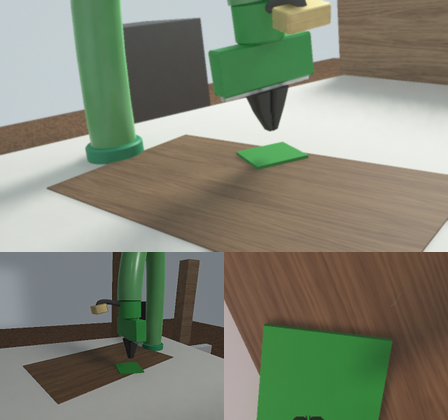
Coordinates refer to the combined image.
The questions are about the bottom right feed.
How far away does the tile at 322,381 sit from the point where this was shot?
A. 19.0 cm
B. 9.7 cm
A
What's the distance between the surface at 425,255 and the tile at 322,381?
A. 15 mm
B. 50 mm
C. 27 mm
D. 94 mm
D
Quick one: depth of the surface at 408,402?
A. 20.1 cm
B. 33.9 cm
A
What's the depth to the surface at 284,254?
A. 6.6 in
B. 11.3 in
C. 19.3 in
A
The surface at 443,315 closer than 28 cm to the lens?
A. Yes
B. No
A
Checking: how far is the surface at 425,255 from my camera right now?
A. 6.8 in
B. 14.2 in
A
